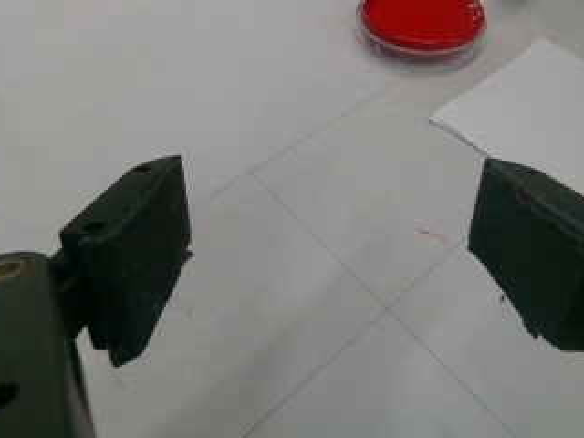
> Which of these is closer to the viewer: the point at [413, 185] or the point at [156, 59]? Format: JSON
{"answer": "point at [413, 185]"}
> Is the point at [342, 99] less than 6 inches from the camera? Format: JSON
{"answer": false}
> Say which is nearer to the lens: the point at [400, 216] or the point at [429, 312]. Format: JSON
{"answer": "point at [429, 312]"}
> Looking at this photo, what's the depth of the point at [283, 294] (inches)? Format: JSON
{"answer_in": 6.3}
